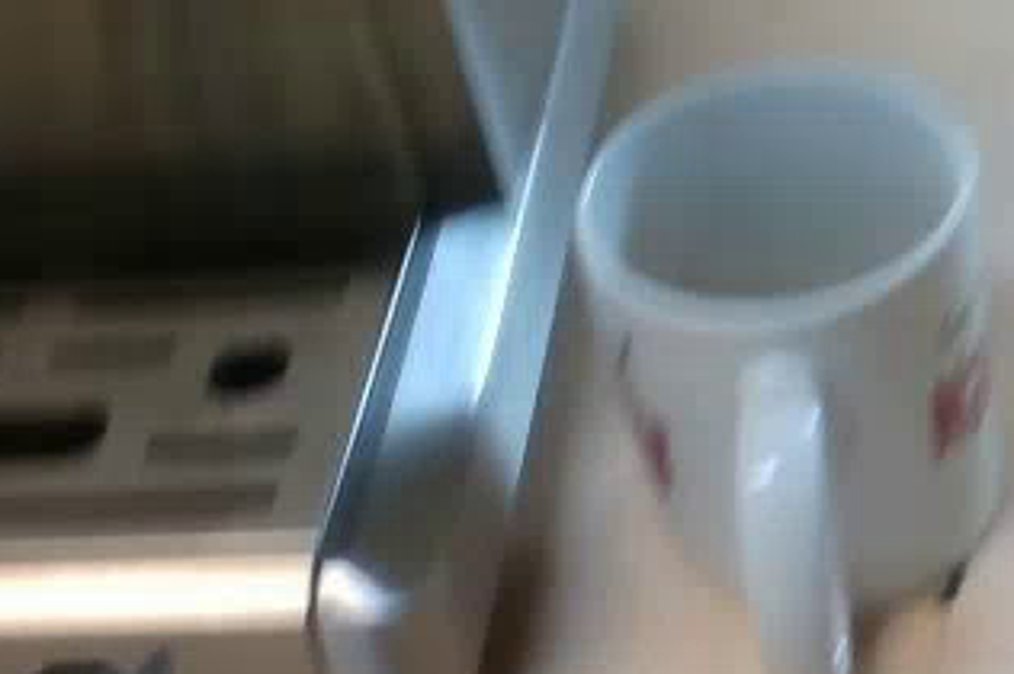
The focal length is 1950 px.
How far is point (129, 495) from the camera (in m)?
0.410
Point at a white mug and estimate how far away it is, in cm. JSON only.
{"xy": [781, 261], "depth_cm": 44.9}
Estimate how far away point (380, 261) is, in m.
0.456
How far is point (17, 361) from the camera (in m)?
0.450
